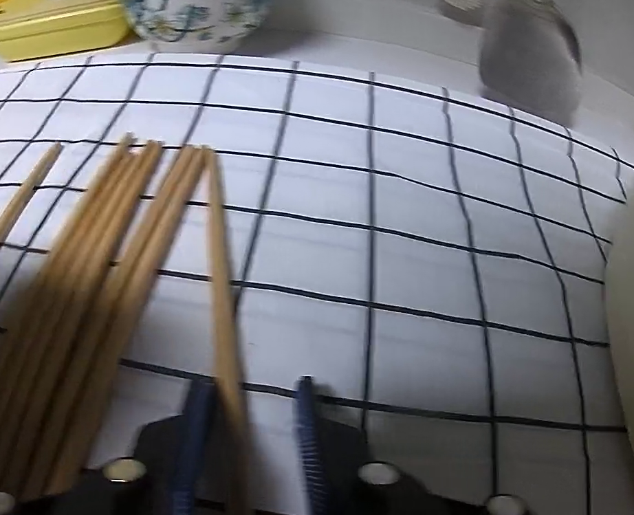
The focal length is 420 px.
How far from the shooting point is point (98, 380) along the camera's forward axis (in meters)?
0.115

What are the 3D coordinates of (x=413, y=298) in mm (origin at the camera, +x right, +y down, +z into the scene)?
(37, 15, 159)

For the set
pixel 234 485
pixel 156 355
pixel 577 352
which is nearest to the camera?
pixel 234 485

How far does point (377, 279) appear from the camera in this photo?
16.3cm

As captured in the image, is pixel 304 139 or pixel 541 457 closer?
pixel 541 457

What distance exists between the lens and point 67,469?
0.311 feet

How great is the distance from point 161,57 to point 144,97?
1.62 inches

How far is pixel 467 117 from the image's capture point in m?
0.242

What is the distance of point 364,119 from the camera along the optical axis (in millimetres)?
231

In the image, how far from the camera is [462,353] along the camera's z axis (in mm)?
146

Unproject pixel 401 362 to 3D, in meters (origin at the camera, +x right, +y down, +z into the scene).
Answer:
(0.029, 0.035, 0.140)

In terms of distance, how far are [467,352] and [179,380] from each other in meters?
0.102

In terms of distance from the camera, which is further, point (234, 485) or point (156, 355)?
point (156, 355)

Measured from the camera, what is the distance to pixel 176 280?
0.148m

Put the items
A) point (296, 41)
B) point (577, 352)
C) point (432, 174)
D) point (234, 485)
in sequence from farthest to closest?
point (296, 41), point (432, 174), point (577, 352), point (234, 485)

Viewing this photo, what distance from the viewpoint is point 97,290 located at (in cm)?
13.8

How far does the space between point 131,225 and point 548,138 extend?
25.5cm

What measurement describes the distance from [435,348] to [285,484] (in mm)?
71

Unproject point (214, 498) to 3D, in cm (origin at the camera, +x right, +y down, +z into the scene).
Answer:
(-2.7, 6.7, 10.2)

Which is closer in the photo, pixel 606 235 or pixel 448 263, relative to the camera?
pixel 448 263

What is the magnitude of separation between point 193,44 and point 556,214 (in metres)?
0.255

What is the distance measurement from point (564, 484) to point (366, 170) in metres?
0.163

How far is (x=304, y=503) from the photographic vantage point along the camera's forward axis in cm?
10.5
